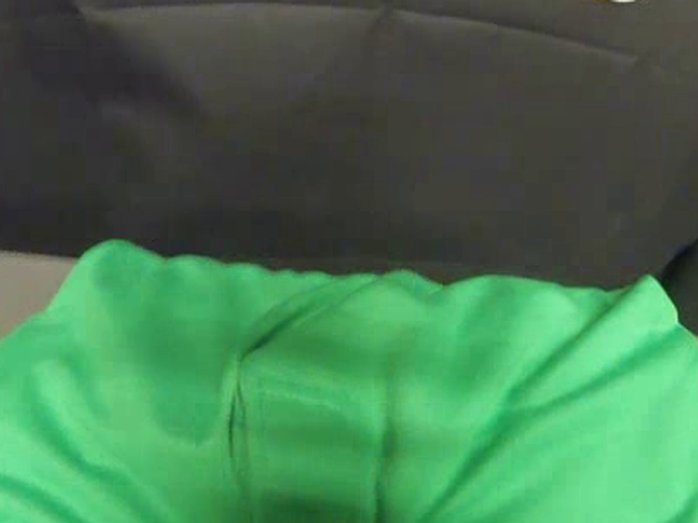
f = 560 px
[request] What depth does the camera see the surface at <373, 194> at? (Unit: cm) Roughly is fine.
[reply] Roughly 71 cm.
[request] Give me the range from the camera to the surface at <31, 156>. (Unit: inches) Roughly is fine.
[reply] It's roughly 26 in from the lens.
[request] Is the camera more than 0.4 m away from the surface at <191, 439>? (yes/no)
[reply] no
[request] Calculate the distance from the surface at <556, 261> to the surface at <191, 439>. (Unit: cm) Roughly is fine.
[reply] roughly 73 cm
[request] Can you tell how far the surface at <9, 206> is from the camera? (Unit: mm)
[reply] The surface at <9, 206> sits about 702 mm away.
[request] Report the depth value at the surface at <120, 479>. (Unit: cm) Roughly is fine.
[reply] Maybe 13 cm.
